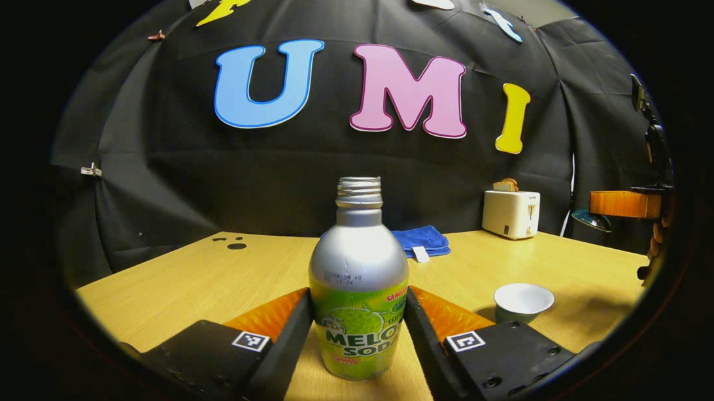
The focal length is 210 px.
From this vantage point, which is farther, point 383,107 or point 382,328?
point 383,107

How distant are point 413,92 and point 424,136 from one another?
132 millimetres

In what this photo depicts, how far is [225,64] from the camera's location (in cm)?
37.9

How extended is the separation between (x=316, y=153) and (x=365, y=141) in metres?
0.116

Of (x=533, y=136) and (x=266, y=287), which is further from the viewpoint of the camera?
(x=533, y=136)

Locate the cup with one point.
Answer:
(523, 301)

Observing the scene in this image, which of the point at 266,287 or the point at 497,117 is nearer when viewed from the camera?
the point at 266,287

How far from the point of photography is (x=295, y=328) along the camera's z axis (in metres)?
0.086

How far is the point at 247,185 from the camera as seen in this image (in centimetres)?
46.1

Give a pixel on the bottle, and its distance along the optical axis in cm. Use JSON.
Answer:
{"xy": [358, 294], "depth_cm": 9.5}

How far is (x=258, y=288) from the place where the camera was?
0.255 metres

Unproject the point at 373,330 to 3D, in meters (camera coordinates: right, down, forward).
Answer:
(0.009, 0.085, 0.099)

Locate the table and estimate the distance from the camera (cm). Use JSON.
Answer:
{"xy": [203, 275], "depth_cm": 26.4}

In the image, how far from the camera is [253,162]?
0.451 metres

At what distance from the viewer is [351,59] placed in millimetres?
409

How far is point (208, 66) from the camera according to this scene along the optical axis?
0.376 m

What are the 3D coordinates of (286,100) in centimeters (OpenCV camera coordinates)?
(-16.5, -26.1, 41.4)

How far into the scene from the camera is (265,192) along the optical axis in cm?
46.9

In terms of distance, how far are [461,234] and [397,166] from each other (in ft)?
1.001

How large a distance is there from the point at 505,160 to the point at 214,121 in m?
0.873
